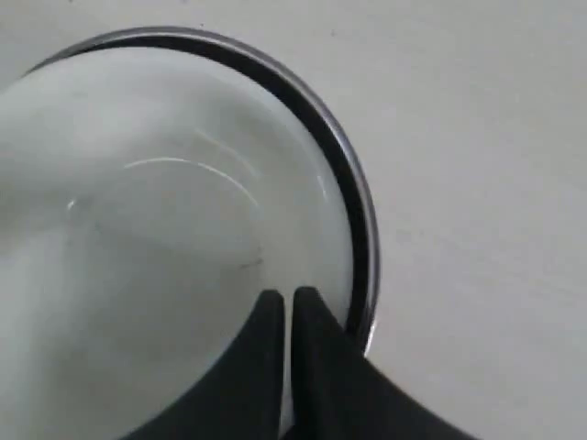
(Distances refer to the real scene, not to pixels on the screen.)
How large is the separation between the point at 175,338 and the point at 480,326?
0.408 ft

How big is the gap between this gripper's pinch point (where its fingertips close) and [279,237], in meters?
0.057

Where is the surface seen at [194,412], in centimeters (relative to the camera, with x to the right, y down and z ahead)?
(-1.4, 3.0, 6.5)

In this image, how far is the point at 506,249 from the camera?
0.194 meters

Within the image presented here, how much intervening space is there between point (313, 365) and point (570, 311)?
0.153 m

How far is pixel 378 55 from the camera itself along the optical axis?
21.7 cm

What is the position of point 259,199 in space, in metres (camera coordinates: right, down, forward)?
(-0.013, -0.001, 0.178)

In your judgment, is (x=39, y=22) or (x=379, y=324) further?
(x=39, y=22)

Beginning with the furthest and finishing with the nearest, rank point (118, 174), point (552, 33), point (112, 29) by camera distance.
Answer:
point (112, 29), point (552, 33), point (118, 174)

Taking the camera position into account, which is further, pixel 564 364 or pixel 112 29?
pixel 112 29

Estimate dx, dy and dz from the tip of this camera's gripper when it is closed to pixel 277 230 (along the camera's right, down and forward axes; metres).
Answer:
(-0.005, -0.021, 0.055)

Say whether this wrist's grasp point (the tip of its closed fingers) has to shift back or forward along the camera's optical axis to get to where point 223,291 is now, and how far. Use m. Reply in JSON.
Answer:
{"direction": "forward", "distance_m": 0.060}

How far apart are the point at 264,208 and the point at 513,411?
0.421ft

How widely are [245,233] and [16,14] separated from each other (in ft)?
0.617

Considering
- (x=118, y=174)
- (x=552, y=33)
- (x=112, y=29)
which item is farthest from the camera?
(x=112, y=29)

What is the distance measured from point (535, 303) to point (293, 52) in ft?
0.513

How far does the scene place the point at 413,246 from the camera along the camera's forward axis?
0.200 meters

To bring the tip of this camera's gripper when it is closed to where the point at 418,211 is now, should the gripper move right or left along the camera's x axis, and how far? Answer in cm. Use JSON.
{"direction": "right", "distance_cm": 5.7}

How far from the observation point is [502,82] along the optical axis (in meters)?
0.206

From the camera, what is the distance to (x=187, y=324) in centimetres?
17.8

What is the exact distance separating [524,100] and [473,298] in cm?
9.1

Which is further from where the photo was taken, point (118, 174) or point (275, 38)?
point (275, 38)

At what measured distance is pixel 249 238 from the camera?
0.592 ft

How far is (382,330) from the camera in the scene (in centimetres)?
19.5

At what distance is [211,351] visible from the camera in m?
0.176

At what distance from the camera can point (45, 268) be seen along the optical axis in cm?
17.3

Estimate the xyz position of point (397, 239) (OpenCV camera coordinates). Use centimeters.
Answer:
(4.7, 1.7, 20.1)
